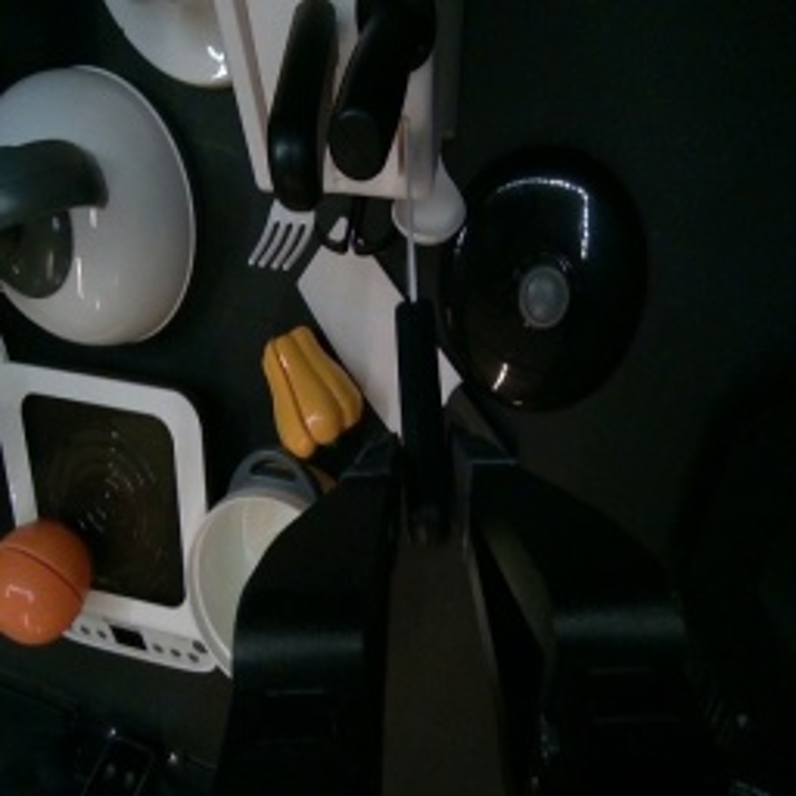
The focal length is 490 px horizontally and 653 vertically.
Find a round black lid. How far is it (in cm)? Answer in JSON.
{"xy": [536, 281], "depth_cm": 25.2}
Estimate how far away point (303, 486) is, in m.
0.282
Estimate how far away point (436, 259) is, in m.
0.282
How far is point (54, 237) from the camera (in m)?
0.242
